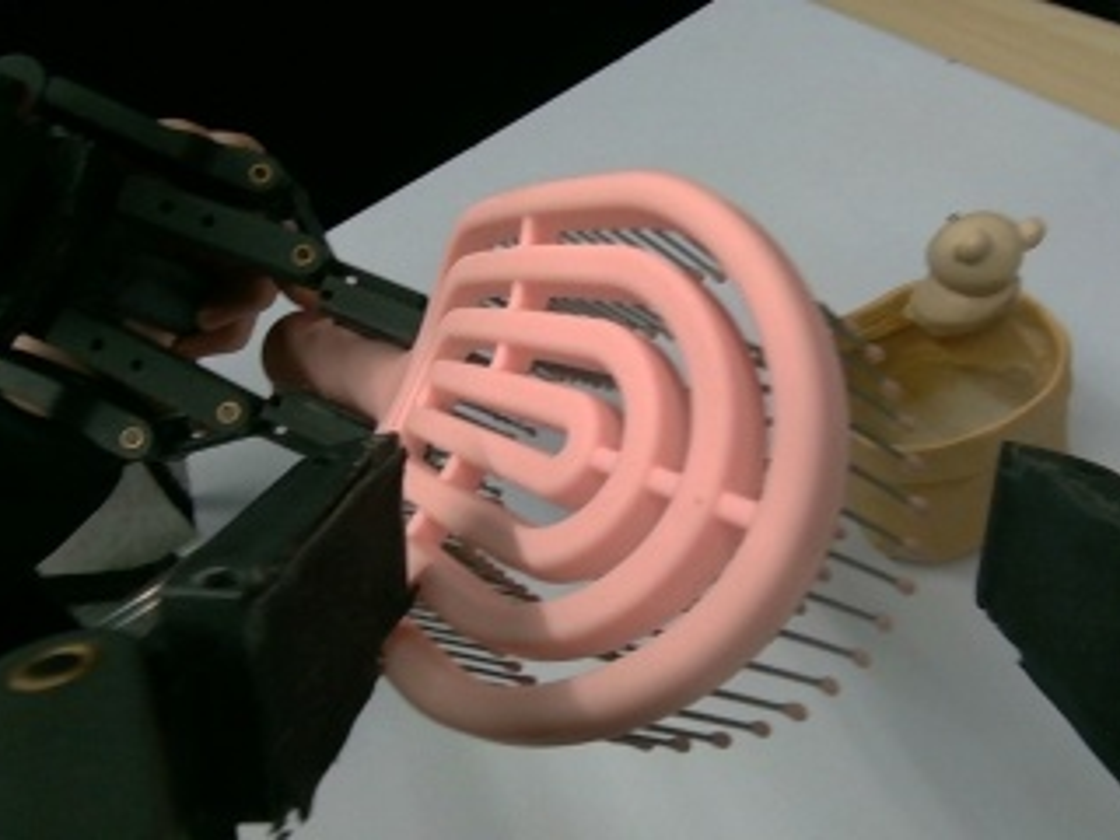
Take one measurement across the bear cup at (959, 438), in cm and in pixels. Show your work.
Actual span ≈ 11.5 cm
Opposite edges: (949, 220), (965, 559)
Apparent span = √((965 - 949)² + (559 - 220)²) = 339 px
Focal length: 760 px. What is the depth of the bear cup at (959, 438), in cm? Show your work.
Depth = focal length × actual span / apparent span = 760 × 11.5 / 339 = 25.8 cm
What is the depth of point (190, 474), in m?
0.436
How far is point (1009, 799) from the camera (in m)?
0.226
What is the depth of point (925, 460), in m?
0.220
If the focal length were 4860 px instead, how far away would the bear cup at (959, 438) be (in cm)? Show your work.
Depth = focal length × actual span / apparent span = 4860 × 11.5 / 339 = 164.9 cm
